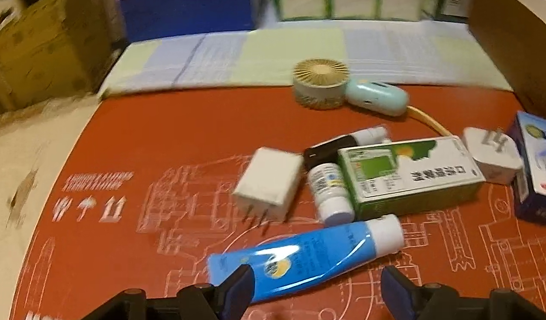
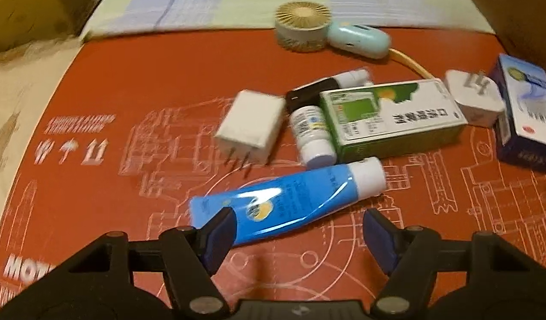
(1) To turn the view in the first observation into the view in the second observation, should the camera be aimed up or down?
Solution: Down.
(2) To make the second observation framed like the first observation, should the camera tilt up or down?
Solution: Up.
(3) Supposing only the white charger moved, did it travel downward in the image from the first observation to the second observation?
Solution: No.
